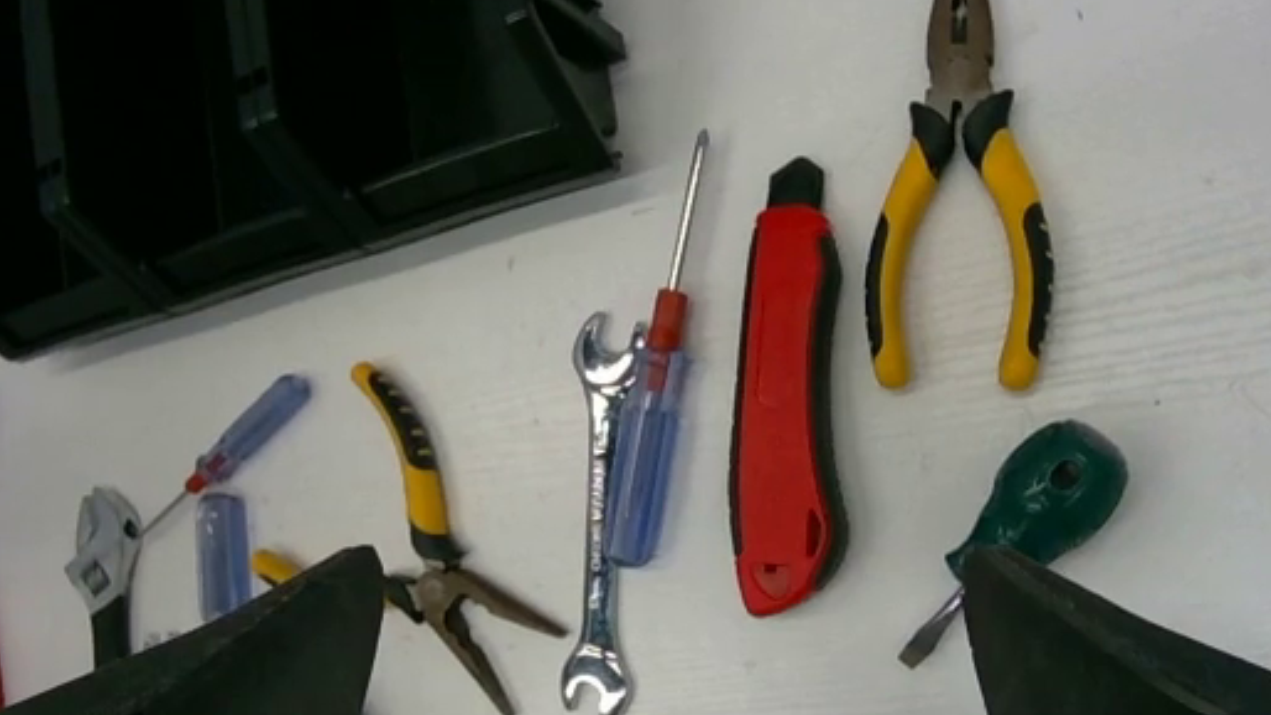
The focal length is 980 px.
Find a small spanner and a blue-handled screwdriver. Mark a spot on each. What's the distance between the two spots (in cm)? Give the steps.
Small spanner: pixel (604, 372), depth ≈ 37.7 cm
Blue-handled screwdriver: pixel (649, 426), depth ≈ 35.8 cm
Offset in the image plane ≈ 2.8 cm
Depth offset = 37.7 - 35.8 = 1.9 cm
Total distance = √(offset in the image plane² + depth offset²) = √(2.8² + 1.9²) = 3.4 cm
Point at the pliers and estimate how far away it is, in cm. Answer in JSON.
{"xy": [960, 43], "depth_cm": 32.0}
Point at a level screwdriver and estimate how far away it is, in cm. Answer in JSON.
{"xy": [285, 397], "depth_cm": 44.0}
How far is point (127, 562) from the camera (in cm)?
48.5
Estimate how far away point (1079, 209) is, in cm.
31.1
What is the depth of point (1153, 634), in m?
0.104
